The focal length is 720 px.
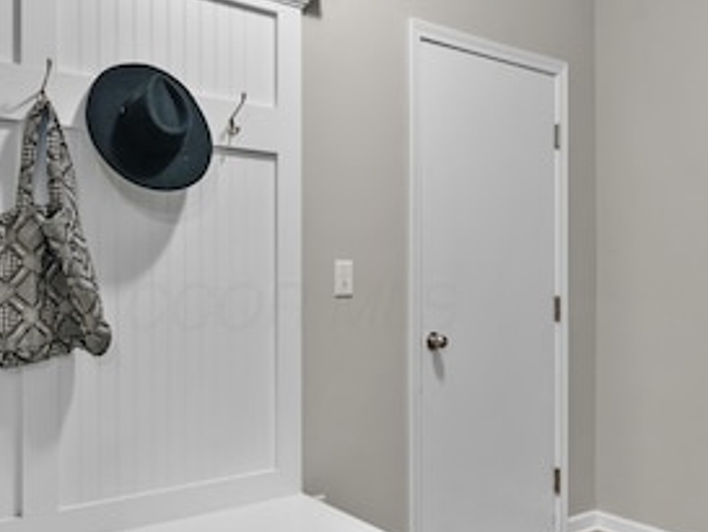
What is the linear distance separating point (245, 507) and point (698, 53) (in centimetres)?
251

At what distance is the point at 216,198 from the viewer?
210cm

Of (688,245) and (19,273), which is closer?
(19,273)

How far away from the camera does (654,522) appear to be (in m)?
3.15

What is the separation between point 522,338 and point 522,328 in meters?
0.04

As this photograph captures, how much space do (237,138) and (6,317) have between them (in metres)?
0.85

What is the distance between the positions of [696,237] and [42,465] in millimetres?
2602

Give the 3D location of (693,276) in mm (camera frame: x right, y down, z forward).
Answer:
(1357, 52, 3064)

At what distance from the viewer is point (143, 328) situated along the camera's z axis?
1949 millimetres

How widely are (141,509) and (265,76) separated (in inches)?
52.1

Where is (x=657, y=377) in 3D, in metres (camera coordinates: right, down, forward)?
(1.27, 0.48, 3.18)

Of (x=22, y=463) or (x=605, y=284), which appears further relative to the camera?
(x=605, y=284)

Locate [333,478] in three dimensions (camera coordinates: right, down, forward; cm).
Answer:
(-8, 72, 240)

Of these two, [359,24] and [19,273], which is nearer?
[19,273]

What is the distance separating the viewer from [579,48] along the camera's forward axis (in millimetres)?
3360

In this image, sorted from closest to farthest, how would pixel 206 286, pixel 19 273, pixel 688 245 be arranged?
pixel 19 273 → pixel 206 286 → pixel 688 245

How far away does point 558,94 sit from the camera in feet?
10.6

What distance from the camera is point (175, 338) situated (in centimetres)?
201

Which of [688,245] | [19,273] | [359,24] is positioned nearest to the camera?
[19,273]

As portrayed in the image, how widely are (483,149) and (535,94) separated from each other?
42 cm

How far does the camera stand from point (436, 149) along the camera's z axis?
2.75 m

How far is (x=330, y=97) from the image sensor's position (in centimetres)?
244

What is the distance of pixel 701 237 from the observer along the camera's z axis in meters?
3.04
